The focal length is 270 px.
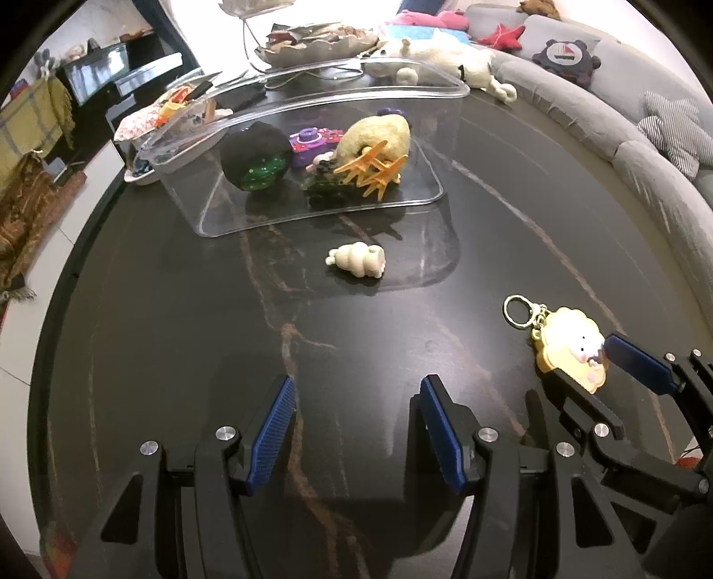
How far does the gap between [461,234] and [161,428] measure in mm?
245

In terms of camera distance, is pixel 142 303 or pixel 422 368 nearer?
pixel 422 368

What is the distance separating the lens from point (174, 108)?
0.743ft

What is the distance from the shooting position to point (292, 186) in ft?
0.585

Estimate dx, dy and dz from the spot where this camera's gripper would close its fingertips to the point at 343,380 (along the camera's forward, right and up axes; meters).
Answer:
(0.010, -0.007, -0.002)

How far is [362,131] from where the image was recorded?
161 mm

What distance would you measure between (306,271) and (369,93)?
11.8 cm

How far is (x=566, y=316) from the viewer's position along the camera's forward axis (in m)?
0.133

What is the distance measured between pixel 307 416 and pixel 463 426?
0.081 m

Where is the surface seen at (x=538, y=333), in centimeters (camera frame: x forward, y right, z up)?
(13.7, 10.8, -1.4)

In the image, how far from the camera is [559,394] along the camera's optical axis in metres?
0.102

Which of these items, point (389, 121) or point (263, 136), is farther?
point (389, 121)

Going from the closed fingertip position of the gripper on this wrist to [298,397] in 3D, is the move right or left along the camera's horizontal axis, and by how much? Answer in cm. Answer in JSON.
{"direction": "left", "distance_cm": 3.1}

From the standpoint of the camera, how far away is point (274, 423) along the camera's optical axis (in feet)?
0.273

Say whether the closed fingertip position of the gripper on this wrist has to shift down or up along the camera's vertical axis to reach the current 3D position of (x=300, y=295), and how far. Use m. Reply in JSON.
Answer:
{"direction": "up", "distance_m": 0.043}

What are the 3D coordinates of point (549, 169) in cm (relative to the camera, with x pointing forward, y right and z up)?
(23.1, 22.3, 16.3)

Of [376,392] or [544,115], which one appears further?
[544,115]

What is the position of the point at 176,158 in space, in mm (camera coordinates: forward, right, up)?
(132, -119, 99)

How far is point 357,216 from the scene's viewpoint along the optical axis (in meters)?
0.199

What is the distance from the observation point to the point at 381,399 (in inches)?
5.26

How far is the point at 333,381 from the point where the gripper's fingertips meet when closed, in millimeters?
16

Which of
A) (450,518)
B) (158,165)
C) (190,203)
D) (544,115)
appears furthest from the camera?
(544,115)

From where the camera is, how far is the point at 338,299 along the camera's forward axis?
16.4cm

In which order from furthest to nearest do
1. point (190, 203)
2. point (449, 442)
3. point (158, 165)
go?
1. point (190, 203)
2. point (158, 165)
3. point (449, 442)

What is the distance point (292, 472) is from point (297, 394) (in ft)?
0.138

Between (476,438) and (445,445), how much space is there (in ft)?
0.036

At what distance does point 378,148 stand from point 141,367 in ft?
0.737
